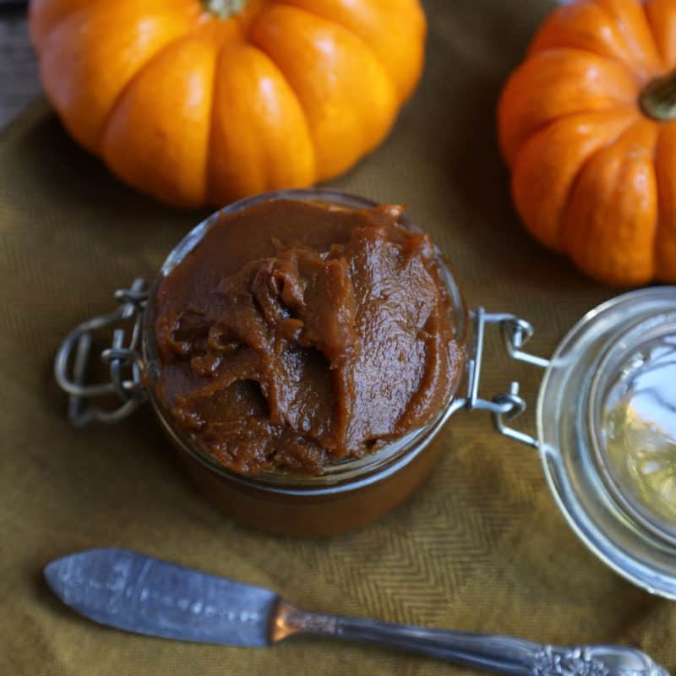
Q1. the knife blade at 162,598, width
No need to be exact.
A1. about 0.02 m

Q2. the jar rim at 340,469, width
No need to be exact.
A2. about 0.08 m

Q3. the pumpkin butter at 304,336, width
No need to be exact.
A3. about 0.07 m

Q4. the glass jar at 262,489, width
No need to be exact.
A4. about 0.09 m

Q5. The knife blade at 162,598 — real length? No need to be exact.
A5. about 0.06 m

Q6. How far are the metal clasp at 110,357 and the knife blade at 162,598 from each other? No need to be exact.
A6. about 0.07 m

